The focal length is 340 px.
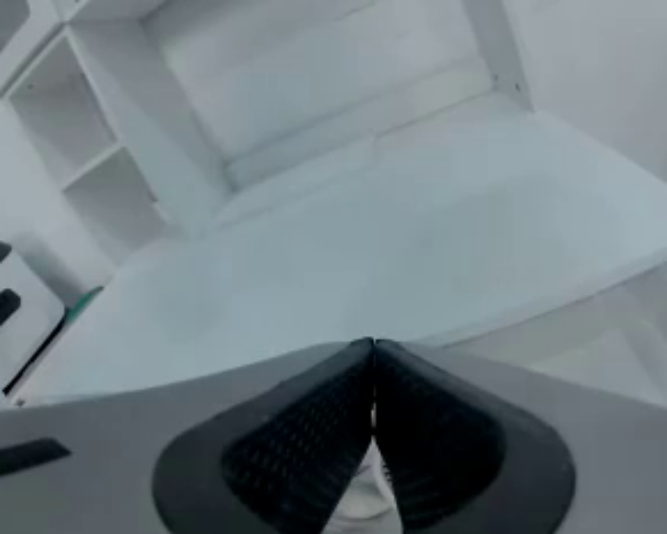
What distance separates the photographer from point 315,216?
0.544 m

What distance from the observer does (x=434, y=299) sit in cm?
29.7

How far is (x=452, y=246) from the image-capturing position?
0.337 meters

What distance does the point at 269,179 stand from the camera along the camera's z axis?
0.826 meters

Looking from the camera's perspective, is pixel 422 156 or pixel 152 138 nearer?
pixel 422 156

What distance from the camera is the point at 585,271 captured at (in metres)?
0.231

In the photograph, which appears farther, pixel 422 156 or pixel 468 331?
pixel 422 156

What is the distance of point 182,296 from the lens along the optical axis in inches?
21.23

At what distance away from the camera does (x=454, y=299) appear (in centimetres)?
28.5

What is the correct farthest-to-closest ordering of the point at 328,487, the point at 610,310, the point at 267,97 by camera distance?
the point at 267,97, the point at 610,310, the point at 328,487

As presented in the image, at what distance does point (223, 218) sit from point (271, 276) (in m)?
0.348

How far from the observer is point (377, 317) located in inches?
12.40

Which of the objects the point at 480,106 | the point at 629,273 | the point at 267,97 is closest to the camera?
the point at 629,273

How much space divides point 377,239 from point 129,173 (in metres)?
0.794

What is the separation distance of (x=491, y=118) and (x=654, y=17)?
0.569 meters

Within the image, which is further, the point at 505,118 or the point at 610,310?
the point at 505,118

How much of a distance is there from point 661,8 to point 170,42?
47.84 inches

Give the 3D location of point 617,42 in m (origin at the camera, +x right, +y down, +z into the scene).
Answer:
(0.665, -0.490, 0.530)

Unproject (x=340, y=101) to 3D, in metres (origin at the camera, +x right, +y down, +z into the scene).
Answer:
(0.010, -0.370, 0.722)

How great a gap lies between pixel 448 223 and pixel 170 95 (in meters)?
0.714

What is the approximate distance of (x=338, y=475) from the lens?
0.342 feet

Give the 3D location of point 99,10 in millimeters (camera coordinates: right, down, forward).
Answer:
(-471, -454, 486)

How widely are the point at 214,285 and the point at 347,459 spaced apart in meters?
0.450
